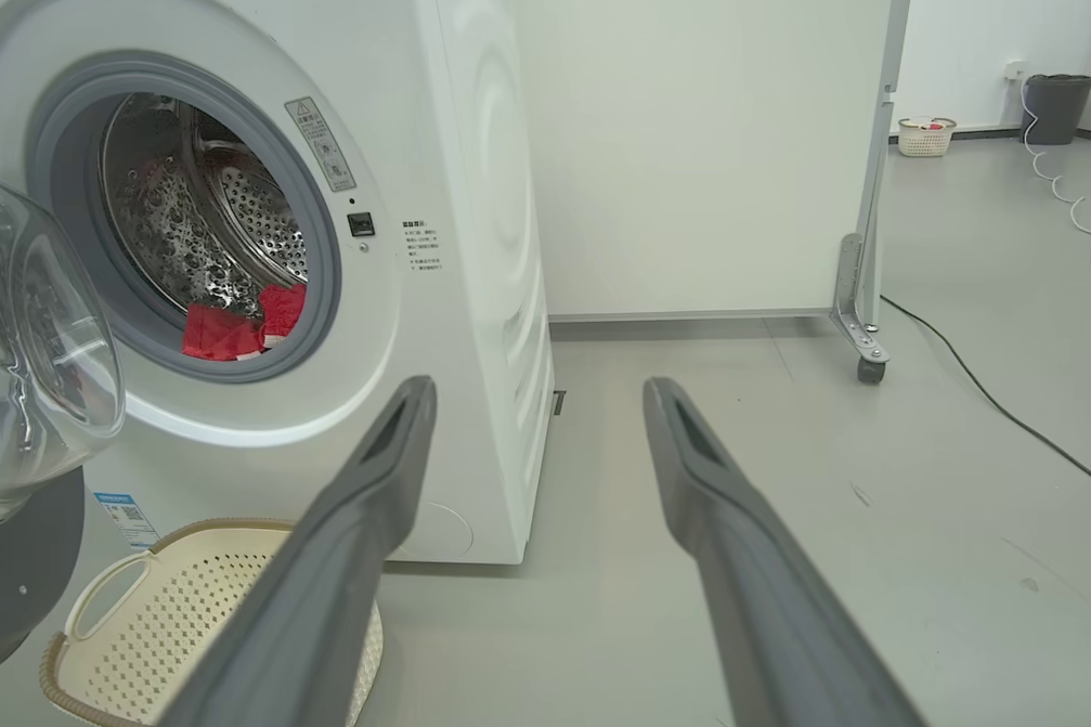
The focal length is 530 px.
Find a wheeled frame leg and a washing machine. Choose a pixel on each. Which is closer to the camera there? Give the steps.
Wheeled frame leg: pixel (872, 362), depth ≈ 90.1 cm
Washing machine: pixel (246, 109), depth ≈ 42.8 cm
Compare the depths: 42.8 < 90.1
Answer: washing machine
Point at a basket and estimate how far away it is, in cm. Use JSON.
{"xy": [116, 667], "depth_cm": 53.0}
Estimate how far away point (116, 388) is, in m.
0.44
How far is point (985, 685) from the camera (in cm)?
47.8
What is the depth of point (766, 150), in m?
0.90
